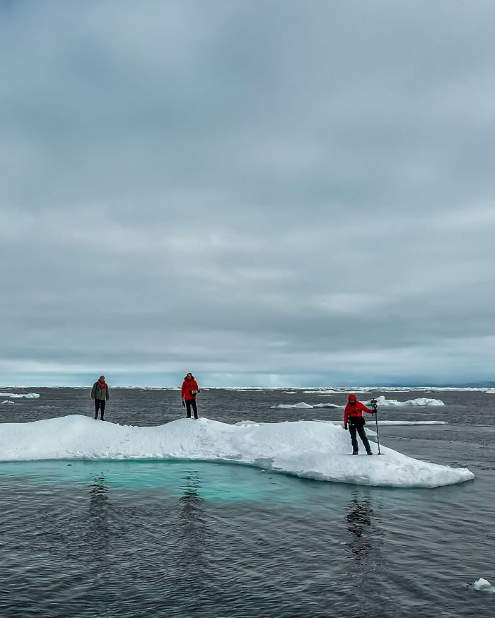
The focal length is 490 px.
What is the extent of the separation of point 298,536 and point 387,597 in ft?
11.7

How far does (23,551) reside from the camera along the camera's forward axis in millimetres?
10414

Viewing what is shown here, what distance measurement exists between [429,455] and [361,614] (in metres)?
22.0

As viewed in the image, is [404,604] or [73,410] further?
[73,410]

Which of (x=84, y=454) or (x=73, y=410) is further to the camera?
(x=73, y=410)

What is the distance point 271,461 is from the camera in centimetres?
2066

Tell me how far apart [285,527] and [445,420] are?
2038 inches

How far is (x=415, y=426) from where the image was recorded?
4825 cm

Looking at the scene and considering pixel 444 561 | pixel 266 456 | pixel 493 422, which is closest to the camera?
pixel 444 561

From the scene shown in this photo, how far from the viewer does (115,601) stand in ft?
26.3

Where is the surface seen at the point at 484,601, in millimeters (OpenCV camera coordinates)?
(4037, 4997, 8359)

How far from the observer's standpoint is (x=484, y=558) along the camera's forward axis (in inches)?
414

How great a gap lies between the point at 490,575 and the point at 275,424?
1384 cm

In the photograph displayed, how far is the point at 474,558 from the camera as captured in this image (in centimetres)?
1051

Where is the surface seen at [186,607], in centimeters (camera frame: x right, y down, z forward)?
(-98, 478, 782)

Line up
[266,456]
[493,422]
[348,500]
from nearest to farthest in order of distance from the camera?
[348,500] < [266,456] < [493,422]

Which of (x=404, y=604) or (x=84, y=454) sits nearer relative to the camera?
(x=404, y=604)

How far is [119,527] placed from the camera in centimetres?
1230

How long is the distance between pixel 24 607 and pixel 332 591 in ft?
16.8

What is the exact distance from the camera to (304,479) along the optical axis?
18703mm

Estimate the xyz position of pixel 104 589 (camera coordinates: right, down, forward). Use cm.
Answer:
(-248, 487, 849)

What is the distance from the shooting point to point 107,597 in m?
8.15

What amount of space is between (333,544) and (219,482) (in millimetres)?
7505
